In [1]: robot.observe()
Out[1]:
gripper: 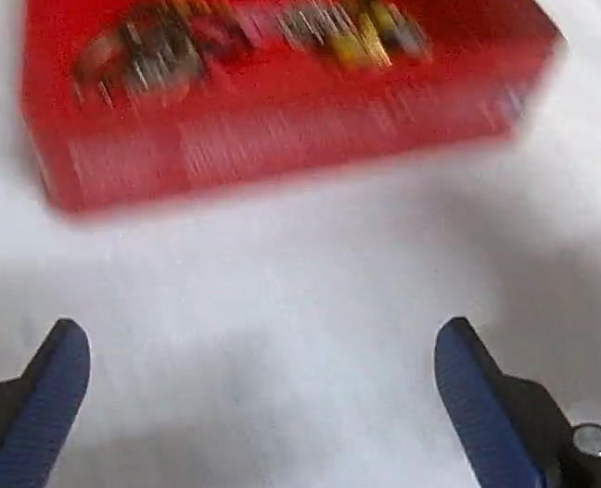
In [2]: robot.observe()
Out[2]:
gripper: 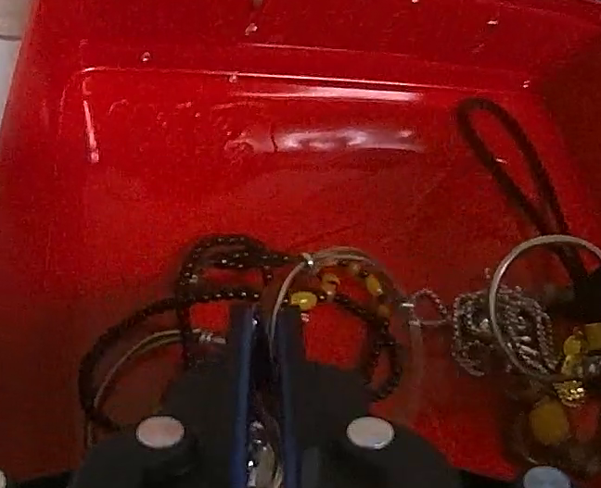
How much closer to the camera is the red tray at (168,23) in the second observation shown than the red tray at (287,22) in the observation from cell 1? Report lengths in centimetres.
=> 12.5 cm
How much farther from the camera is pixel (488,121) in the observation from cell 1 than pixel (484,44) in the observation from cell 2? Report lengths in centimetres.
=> 4.0 cm
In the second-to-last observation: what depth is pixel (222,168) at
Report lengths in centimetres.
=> 23.6 cm
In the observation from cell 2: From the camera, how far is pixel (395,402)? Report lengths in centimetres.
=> 18.2 cm
